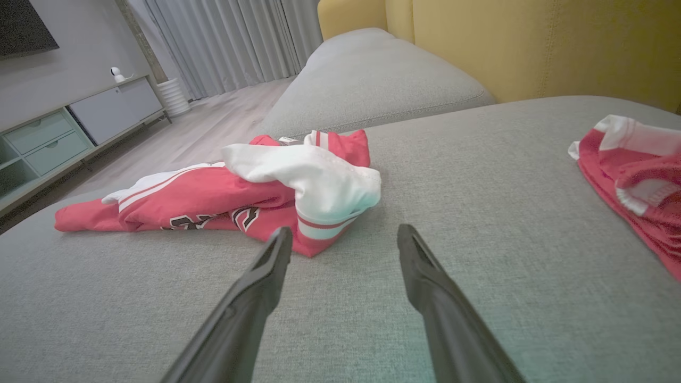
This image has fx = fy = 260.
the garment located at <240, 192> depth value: 0.21 m.
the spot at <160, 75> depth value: 2.85 m.
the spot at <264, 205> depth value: 0.21 m.
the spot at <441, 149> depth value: 0.28 m.
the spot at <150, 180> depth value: 0.30 m.
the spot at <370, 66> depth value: 0.78 m.
